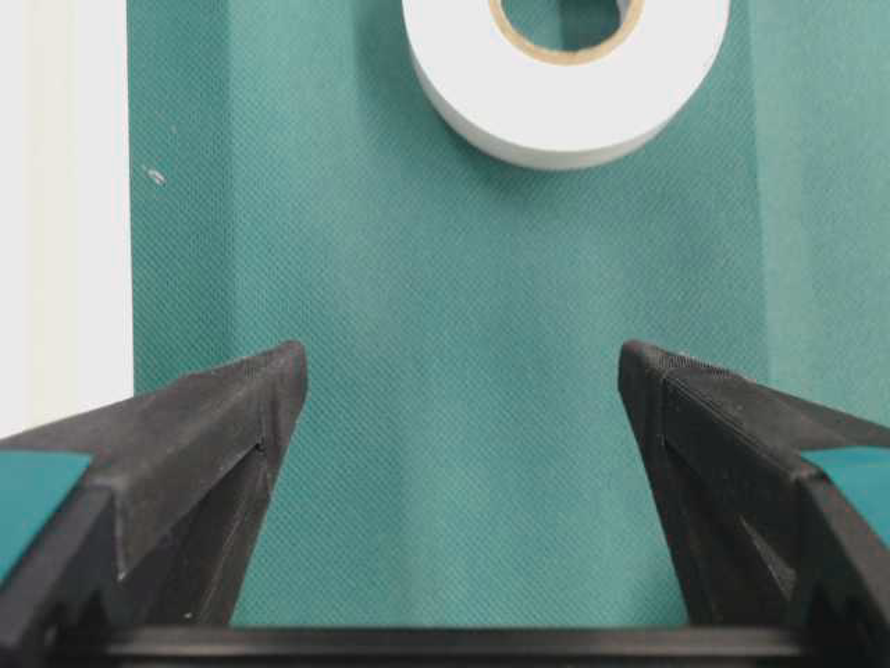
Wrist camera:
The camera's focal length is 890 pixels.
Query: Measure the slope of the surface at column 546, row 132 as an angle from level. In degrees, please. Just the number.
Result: 5
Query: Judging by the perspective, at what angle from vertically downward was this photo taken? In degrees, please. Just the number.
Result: 3
